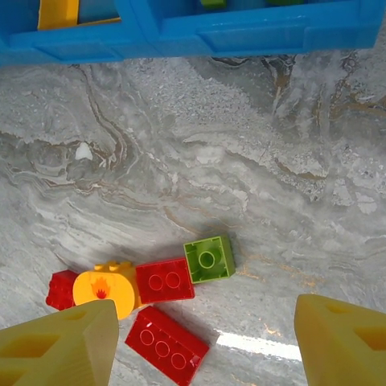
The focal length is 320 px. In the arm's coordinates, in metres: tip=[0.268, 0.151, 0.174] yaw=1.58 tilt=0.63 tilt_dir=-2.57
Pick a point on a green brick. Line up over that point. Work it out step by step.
Green brick: pixel (209, 257)
Where the gripper would land: (280, 252)
Error right in the picture ≈ -0.053 m
Error up in the picture ≈ -0.004 m
Picture right, in the arm's axes = (cos(yaw), sin(yaw)) = (cos(1.58), sin(1.58)) = (-0.009, 1.000)
Picture up, in the arm's axes = (-sin(yaw), cos(yaw)) = (-1.000, -0.009)
Move = error right · picture right + error up · picture up = -0.053 · (-0.009, 1.000) + (-0.004) · (-1.000, -0.009) = (0.004, -0.053) m
Target = tip + move = (0.268, 0.151) + (0.004, -0.053) = (0.272, 0.098) m
Distance to move = √(0.004² + (-0.053)²) = 0.053 m
Lined up before moving (within 0.02 m)? 0.053 ≥ 0.02, so no
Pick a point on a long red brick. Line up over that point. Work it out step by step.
Long red brick: pixel (166, 345)
Where the gripper would land: (280, 252)
Error right in the picture ≈ -0.090 m
Error up in the picture ≈ -0.073 m
Picture right, in the arm's axes = (cos(yaw), sin(yaw)) = (cos(1.58), sin(1.58)) = (-0.009, 1.000)
Picture up, in the arm's axes = (-sin(yaw), cos(yaw)) = (-1.000, -0.009)
Move = error right · picture right + error up · picture up = -0.090 · (-0.009, 1.000) + (-0.073) · (-1.000, -0.009) = (0.074, -0.089) m
Target = tip + move = (0.268, 0.151) + (0.074, -0.089) = (0.342, 0.062) m
Distance to move = √(0.074² + (-0.089)²) = 0.116 m
Lined up before moving (within 0.02 m)? 0.116 ≥ 0.02, so no
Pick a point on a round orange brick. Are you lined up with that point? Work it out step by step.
Round orange brick: pixel (106, 290)
Where the gripper would land: (280, 252)
Error right in the picture ≈ -0.139 m
Error up in the picture ≈ -0.031 m
Picture right, in the arm's axes = (cos(yaw), sin(yaw)) = (cos(1.58), sin(1.58)) = (-0.009, 1.000)
Picture up, in the arm's axes = (-sin(yaw), cos(yaw)) = (-1.000, -0.009)
Move = error right · picture right + error up · picture up = -0.139 · (-0.009, 1.000) + (-0.031) · (-1.000, -0.009) = (0.032, -0.139) m
Target = tip + move = (0.268, 0.151) + (0.032, -0.139) = (0.300, 0.012) m
Distance to move = √(0.032² + (-0.139)²) = 0.143 m
Lined up (within 0.02 m)? 0.143 ≥ 0.02, so no
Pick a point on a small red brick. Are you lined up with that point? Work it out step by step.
Small red brick: pixel (61, 290)
Where the gripper would land: (280, 252)
Error right in the picture ≈ -0.201 m
Error up in the picture ≈ -0.037 m
Picture right, in the arm's axes = (cos(yaw), sin(yaw)) = (cos(1.58), sin(1.58)) = (-0.009, 1.000)
Picture up, in the arm's axes = (-sin(yaw), cos(yaw)) = (-1.000, -0.009)
Move = error right · picture right + error up · picture up = -0.201 · (-0.009, 1.000) + (-0.037) · (-1.000, -0.009) = (0.039, -0.201) m
Target = tip + move = (0.268, 0.151) + (0.039, -0.201) = (0.307, -0.050) m
Distance to move = √(0.039² + (-0.201)²) = 0.205 m
Lined up (within 0.02 m)? 0.205 ≥ 0.02, so no
